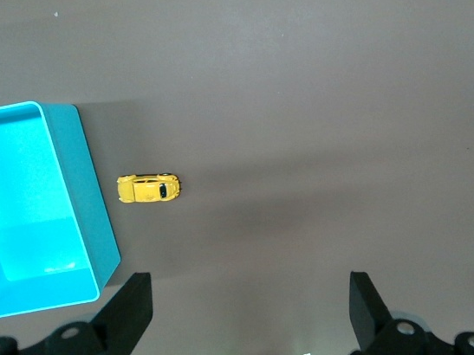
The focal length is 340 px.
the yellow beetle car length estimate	104 millimeters
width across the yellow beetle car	46 millimeters
